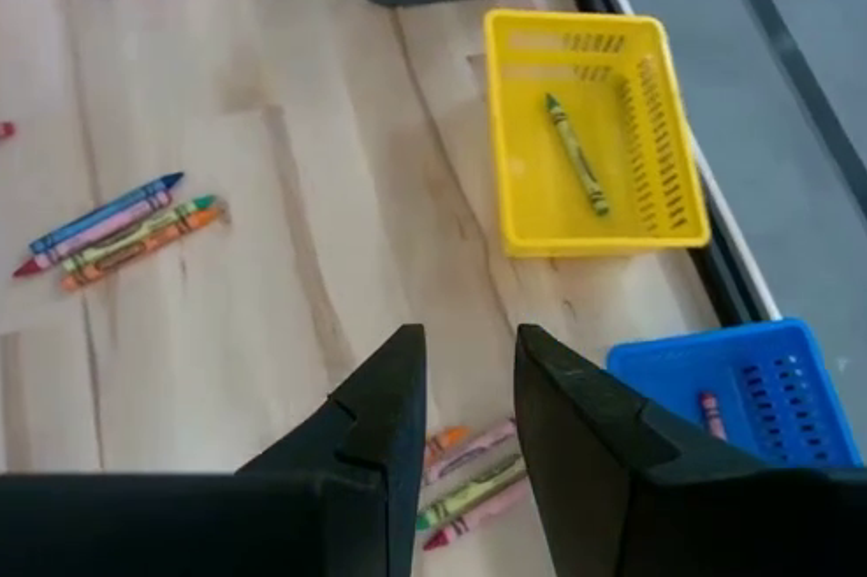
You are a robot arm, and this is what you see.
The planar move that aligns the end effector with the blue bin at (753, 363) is 6.8 in right and 4.4 in down.
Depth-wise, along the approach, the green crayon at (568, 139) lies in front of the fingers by 11.1 in.
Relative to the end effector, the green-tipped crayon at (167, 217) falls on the left.
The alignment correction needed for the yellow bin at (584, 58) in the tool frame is 3.5 in right and 2.0 in up.
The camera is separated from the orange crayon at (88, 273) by 12.5 in.
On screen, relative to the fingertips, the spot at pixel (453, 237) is higher.
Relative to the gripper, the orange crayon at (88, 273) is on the left.
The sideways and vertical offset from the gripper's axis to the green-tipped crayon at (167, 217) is 6.5 in left and 1.4 in down.
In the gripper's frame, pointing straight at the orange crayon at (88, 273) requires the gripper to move down.
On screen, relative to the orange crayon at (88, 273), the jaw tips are lower.
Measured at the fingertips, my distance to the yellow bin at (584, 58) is 12.6 in.
